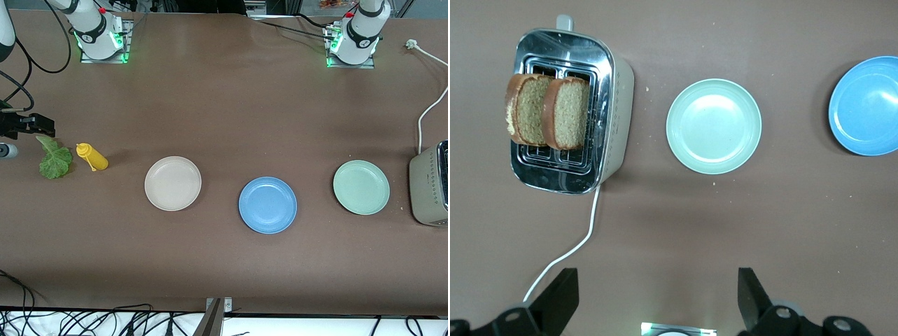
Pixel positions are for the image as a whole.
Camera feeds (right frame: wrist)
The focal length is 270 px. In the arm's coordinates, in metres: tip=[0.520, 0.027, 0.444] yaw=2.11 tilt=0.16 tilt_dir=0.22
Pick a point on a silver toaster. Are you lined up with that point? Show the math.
Silver toaster: pixel (614, 105)
Going straight down, the gripper lands at: (681, 152)
Error right in the image ≈ -0.100 m
Error up in the image ≈ 0.102 m
Image right, in the arm's axes = (cos(yaw), sin(yaw)) = (cos(2.11), sin(2.11)) = (-0.513, 0.858)
Image up, in the arm's axes = (-sin(yaw), cos(yaw)) = (-0.858, -0.513)
Move = error right · image right + error up · image up = -0.100 · (-0.513, 0.858) + 0.102 · (-0.858, -0.513) = (-0.036, -0.138) m
Target = tip + move = (0.520, 0.027) + (-0.036, -0.138) = (0.484, -0.111) m
Distance to move = √((-0.036)² + (-0.138)²) = 0.143 m
Lined up (within 0.02 m)? 0.143 ≥ 0.02, so no
